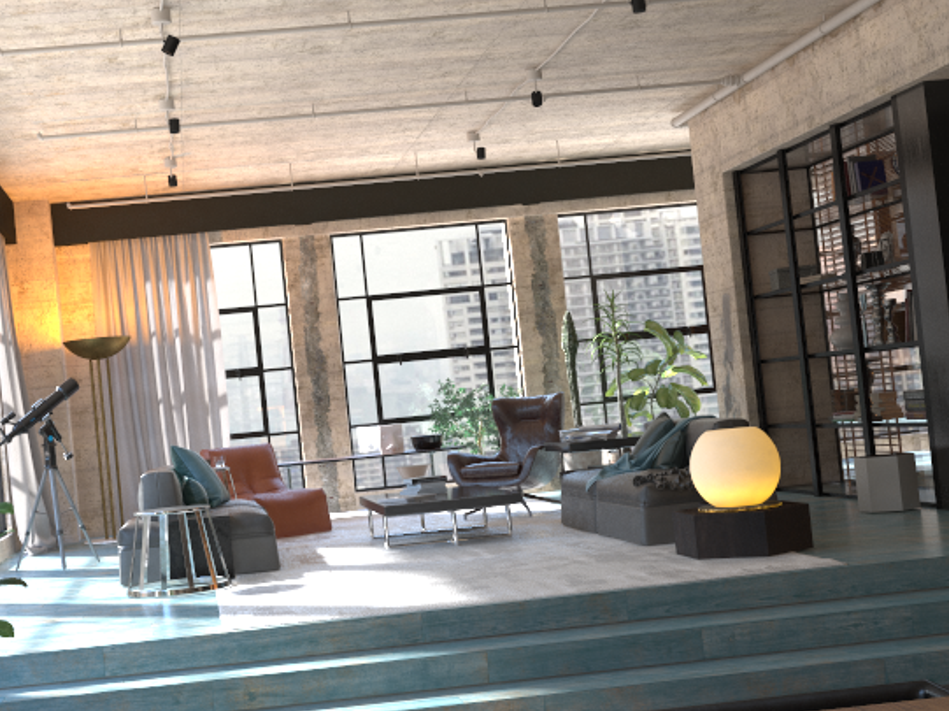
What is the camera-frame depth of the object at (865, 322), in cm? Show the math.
Edge pixels: (862, 291), (866, 347)
Actual size across the view ≈ 40.9 cm
Apparent size = √((866 − 862)² + (347 − 291)²) = 56 px
Focal length ≈ 1560 px
Depth = focal length × actual size / apparent size = 1560 × 40.9 / 56 = 1139.4 cm
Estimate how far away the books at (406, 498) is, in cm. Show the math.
Edge pixels: (378, 500), (437, 498)
Actual size across the view ≈ 39.2 cm
Apparent size = √((437 − 378)² + (500 − 498)²) = 59 px
Depth = focal length × actual size / apparent size = 1560 × 39.2 / 59 = 1036.5 cm
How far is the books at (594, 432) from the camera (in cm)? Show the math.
Edge pixels: (563, 434), (619, 430)
Actual size across the view ≈ 41.3 cm
Apparent size = √((619 − 563)² + (434 − 430)²) = 56 px
Depth = focal length × actual size / apparent size = 1560 × 41.3 / 56 = 1150.5 cm
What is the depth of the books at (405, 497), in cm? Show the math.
Edge pixels: (380, 495), (438, 498)
Actual size across the view ≈ 39.1 cm
Apparent size = √((438 − 380)² + (498 − 495)²) = 58 px
Depth = focal length × actual size / apparent size = 1560 × 39.1 / 58 = 1051.7 cm
